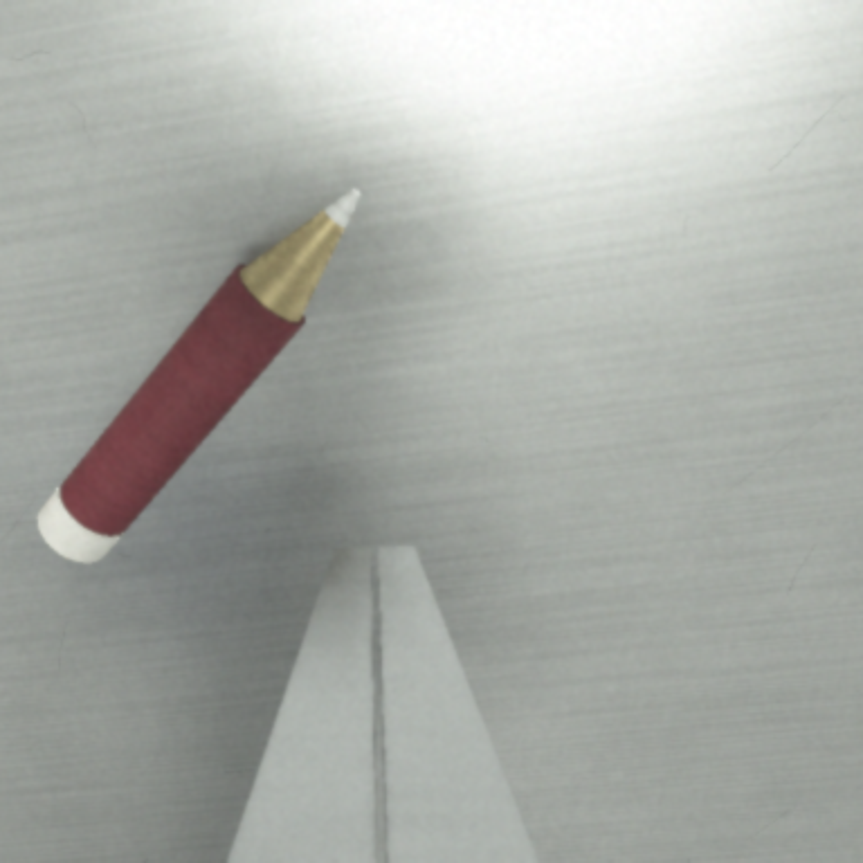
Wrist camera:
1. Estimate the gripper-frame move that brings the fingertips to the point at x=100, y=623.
left 66 mm; down 66 mm; forward 79 mm
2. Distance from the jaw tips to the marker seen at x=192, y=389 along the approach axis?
about 62 mm
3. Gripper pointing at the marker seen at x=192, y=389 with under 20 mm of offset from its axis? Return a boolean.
false
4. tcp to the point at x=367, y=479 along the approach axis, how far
about 77 mm
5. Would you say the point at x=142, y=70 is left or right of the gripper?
left
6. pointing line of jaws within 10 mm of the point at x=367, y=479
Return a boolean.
false
